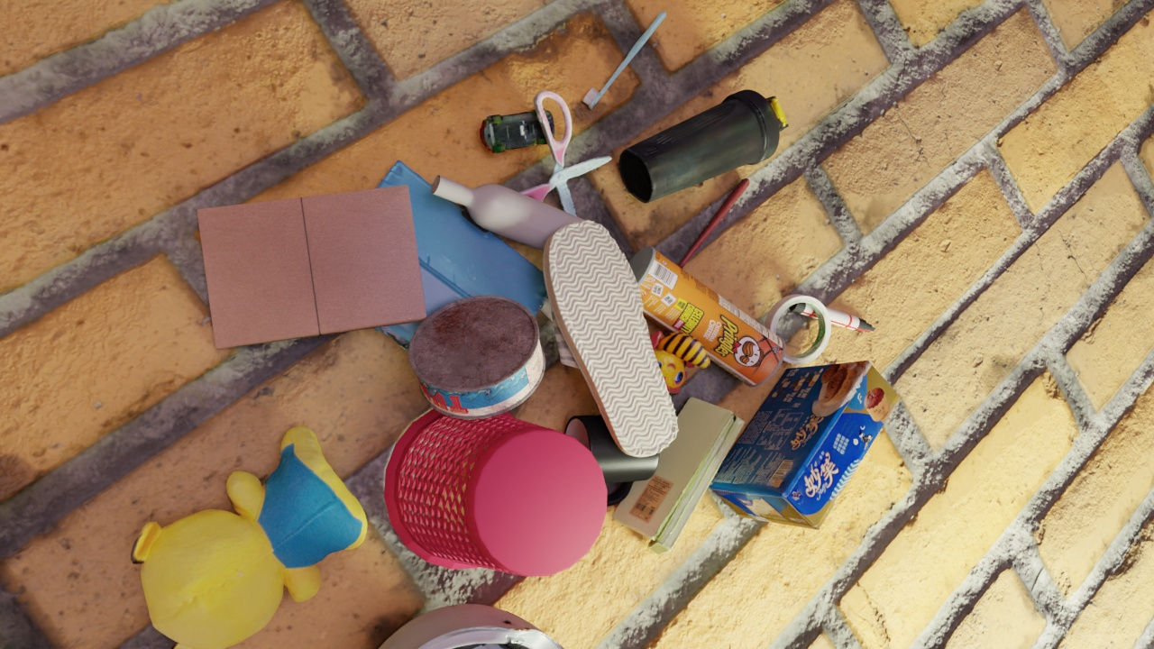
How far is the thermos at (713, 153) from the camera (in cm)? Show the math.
Opposite edges: (625, 188), (782, 110)
Real size across the view ≈ 22.0 cm
Size in the image = sqrt((782 - 625)^2 + (188 - 110)^2) = 175 px
Focal length ≈ 830 px
Distance = focal length * real size / size in the image = 830 * 22.0 / 175 = 104.3 cm
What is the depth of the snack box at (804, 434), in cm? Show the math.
Opposite edges: (864, 360), (761, 520)
Real size across the view ≈ 23.4 cm
Size in the image = sqrt((864 - 761)^2 + (520 - 360)^2) = 190 px
Distance = focal length * real size / size in the image = 830 * 23.4 / 190 = 102.2 cm
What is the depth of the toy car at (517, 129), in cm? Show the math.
Opposite edges: (479, 136), (541, 125)
Real size across the view ≈ 7.3 cm
Size in the image = sqrt((541 - 479)^2 + (136 - 125)^2) = 63 px
Distance = focal length * real size / size in the image = 830 * 7.3 / 63 = 96.2 cm
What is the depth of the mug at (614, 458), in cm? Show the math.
Opposite edges: (573, 416), (622, 499)
Real size across the view ≈ 11.3 cm
Size in the image = sqrt((622 - 573)^2 + (499 - 416)^2) = 96 px
Distance = focal length * real size / size in the image = 830 * 11.3 / 96 = 97.7 cm
